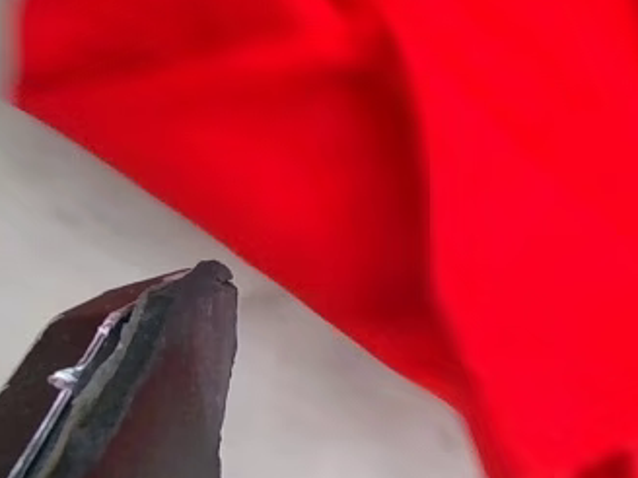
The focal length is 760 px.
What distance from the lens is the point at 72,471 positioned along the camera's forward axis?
0.063 metres

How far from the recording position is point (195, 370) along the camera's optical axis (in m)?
0.086

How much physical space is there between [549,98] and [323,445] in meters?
0.067

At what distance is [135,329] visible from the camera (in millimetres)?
77

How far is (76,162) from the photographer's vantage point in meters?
0.112

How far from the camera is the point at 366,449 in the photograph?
119 mm

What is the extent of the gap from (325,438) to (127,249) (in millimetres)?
40

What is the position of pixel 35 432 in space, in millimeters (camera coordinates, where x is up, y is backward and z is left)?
(-15, -66, 22)

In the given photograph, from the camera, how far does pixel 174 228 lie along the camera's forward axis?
11.0 centimetres

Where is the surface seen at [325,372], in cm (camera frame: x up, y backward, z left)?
(-1.9, -11.3, -0.1)

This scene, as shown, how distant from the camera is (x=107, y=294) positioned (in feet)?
0.271

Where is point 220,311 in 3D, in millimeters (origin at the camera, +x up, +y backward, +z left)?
(-9, -95, 12)

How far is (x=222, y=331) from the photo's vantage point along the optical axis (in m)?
0.097

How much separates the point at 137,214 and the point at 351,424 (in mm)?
44

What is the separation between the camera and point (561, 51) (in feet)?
0.420
